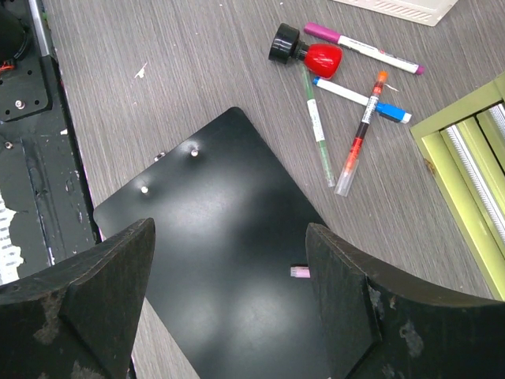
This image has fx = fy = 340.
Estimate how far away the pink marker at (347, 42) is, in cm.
38.3
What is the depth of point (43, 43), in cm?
43.1
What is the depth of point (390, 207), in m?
0.38
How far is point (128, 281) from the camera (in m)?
0.12
